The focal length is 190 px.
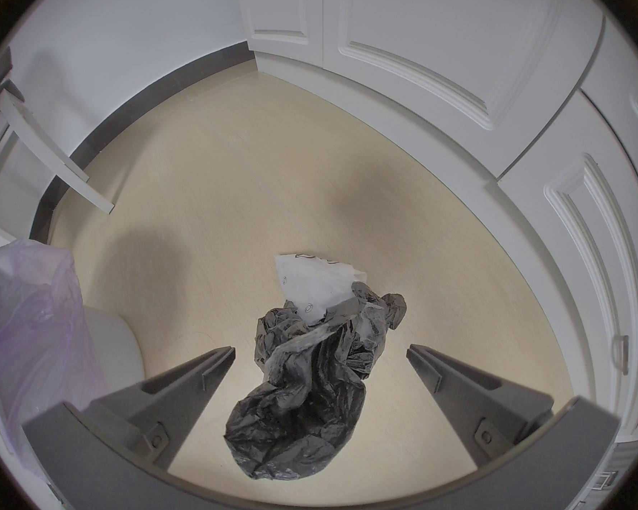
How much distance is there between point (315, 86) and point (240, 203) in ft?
1.214

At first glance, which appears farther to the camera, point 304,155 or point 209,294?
point 304,155

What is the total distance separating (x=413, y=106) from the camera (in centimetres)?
22.3

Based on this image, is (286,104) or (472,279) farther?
(286,104)

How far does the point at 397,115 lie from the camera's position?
26.9cm

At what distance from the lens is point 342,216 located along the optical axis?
0.874 feet

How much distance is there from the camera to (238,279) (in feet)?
0.772

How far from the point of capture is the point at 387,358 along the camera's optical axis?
0.661ft

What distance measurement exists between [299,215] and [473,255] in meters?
0.281

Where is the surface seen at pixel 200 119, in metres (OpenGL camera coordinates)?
(-0.319, 0.367, -0.379)

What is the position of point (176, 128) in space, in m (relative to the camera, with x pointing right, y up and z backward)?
(-0.394, 0.353, -0.374)

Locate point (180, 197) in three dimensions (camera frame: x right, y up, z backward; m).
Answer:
(-0.254, 0.105, -0.285)

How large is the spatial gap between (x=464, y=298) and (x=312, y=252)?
0.230 metres

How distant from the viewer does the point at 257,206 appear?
0.898ft

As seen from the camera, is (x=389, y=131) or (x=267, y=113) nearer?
(x=389, y=131)

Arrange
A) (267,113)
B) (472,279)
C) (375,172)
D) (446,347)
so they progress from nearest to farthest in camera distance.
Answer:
(446,347) < (472,279) < (375,172) < (267,113)

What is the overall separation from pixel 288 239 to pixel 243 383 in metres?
0.197

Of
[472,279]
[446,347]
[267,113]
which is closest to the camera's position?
[446,347]

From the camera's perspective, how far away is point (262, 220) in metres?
0.265

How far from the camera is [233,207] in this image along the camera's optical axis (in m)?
0.274

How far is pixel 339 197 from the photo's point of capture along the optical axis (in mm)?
278

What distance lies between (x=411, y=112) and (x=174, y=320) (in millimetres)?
486

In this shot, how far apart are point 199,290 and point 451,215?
1.333ft
